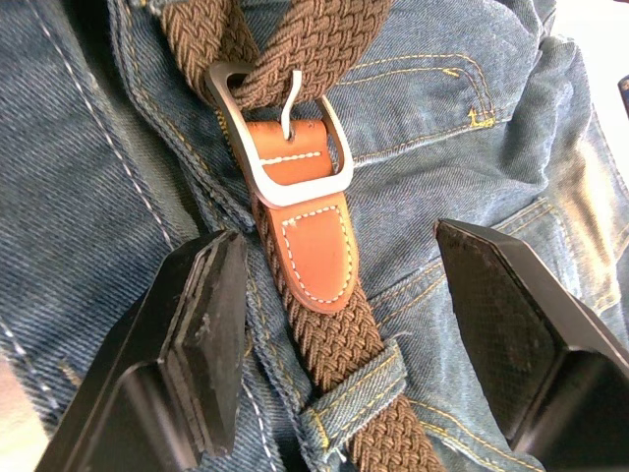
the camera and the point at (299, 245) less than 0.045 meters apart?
No.

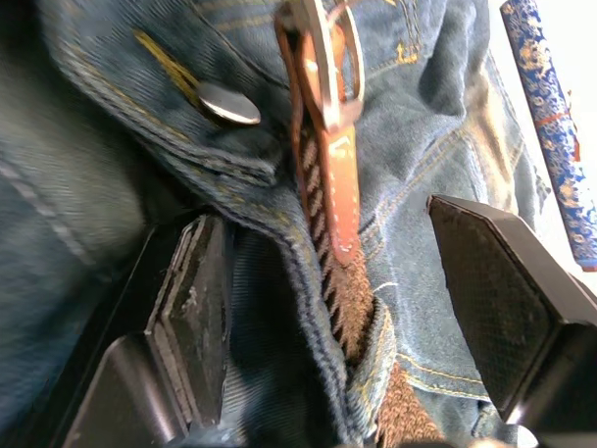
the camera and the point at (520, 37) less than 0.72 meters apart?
Yes.

